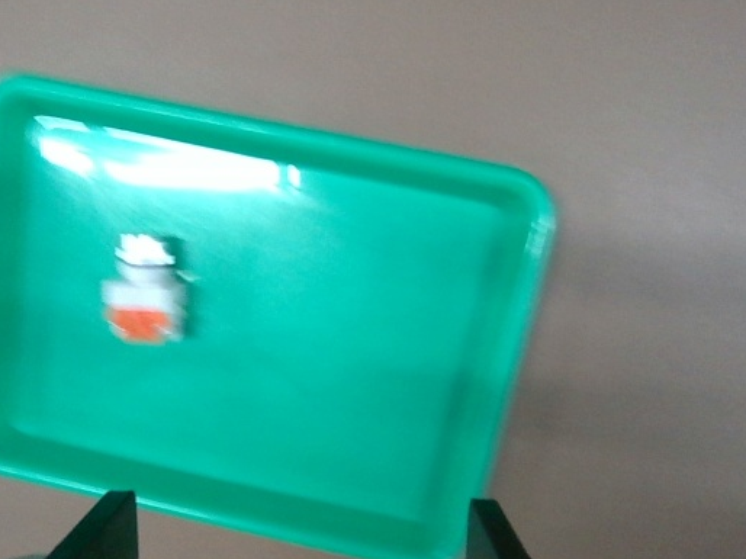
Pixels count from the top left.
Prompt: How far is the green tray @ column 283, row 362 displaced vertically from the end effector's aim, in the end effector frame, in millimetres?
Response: up by 16 mm

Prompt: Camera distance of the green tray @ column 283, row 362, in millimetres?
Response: 360 mm

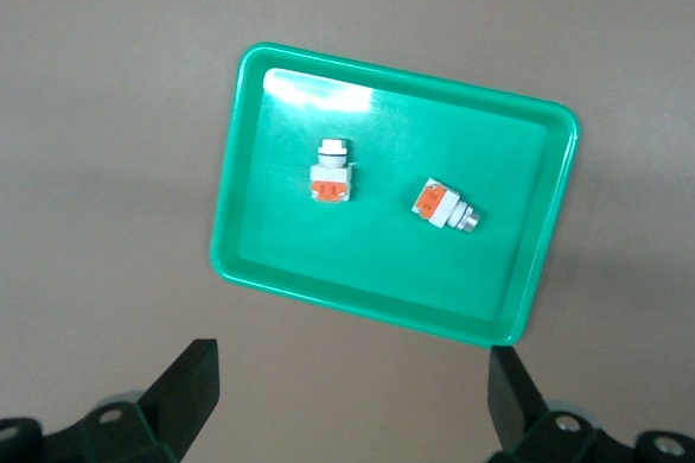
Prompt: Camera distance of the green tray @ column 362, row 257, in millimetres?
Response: 497 mm

